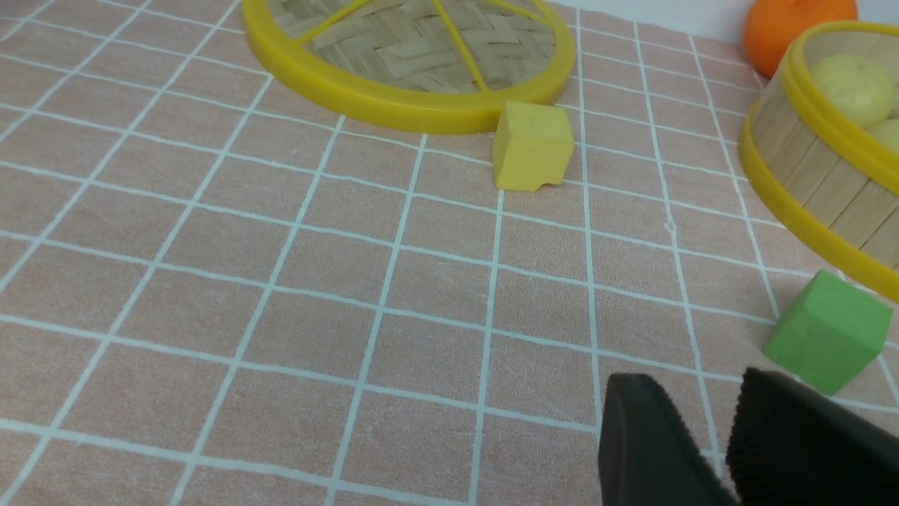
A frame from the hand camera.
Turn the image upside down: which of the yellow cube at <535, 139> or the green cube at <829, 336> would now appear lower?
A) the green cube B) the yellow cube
B)

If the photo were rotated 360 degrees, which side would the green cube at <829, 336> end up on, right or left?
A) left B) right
B)

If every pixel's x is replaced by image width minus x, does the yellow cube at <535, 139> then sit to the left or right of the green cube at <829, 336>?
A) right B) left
A)

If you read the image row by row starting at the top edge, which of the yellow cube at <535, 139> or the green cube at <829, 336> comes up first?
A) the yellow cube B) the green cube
A)

